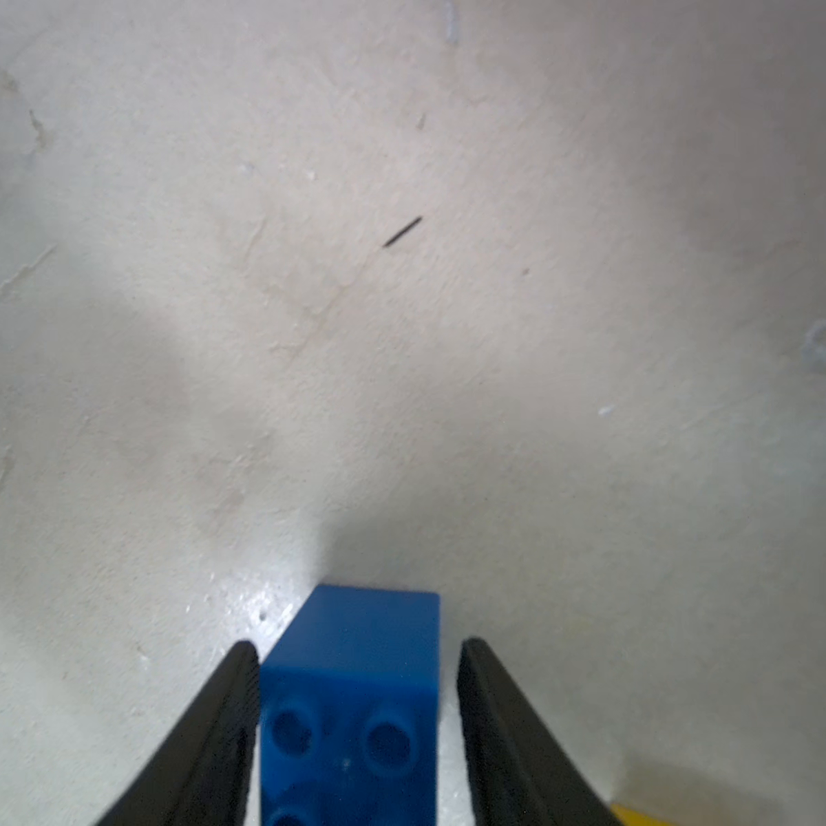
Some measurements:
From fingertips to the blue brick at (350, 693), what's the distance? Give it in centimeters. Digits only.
1.6
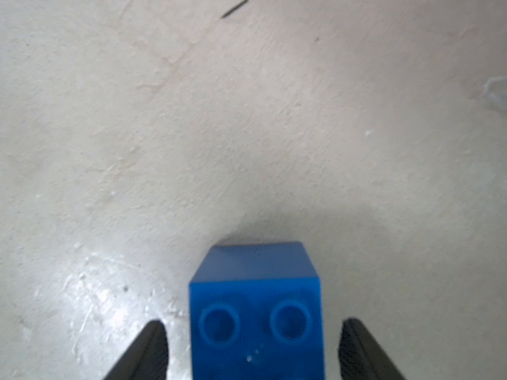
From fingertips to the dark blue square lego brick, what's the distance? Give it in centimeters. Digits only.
1.5
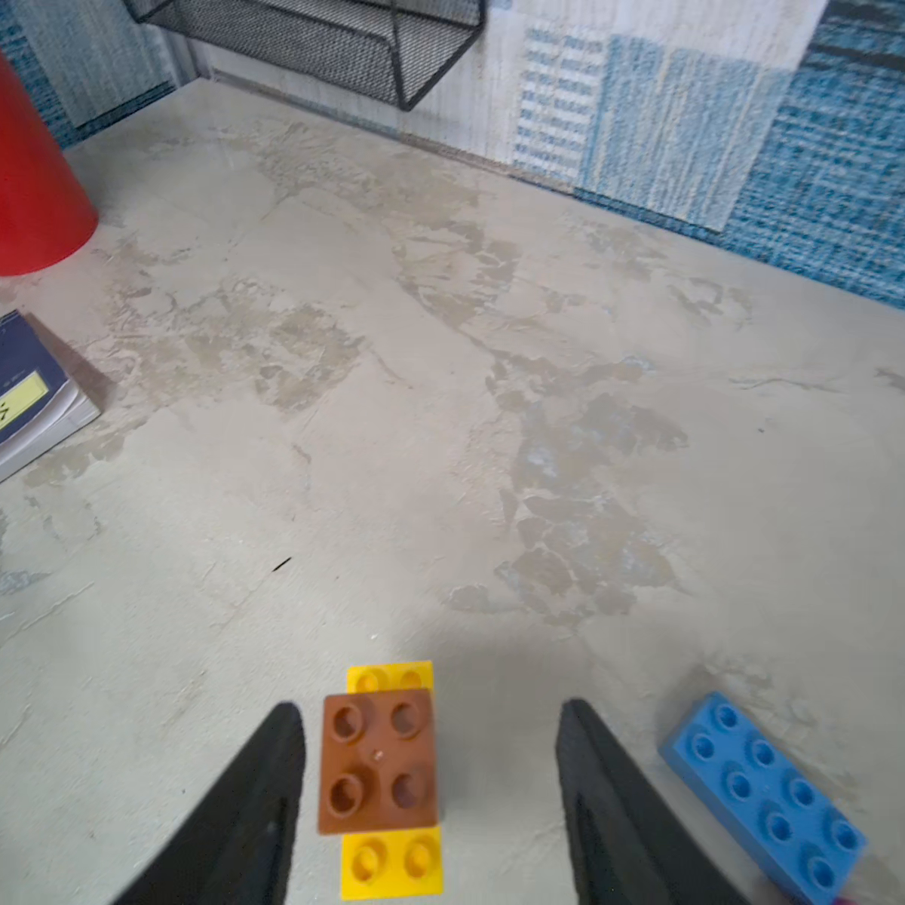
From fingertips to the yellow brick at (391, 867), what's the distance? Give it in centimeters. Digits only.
8.5
